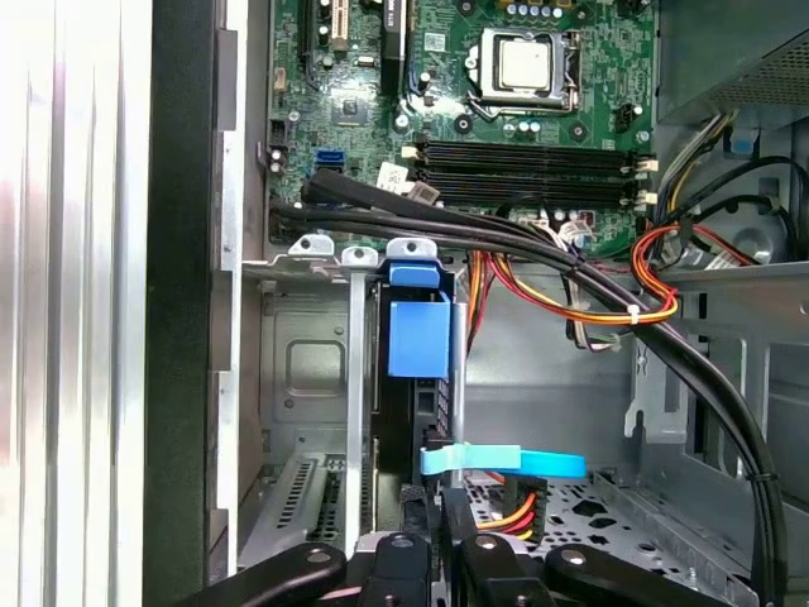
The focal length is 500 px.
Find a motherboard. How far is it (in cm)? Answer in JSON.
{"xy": [507, 108], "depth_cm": 31.6}
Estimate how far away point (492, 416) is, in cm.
33.5
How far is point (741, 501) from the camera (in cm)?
24.2
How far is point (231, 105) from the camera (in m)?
0.16
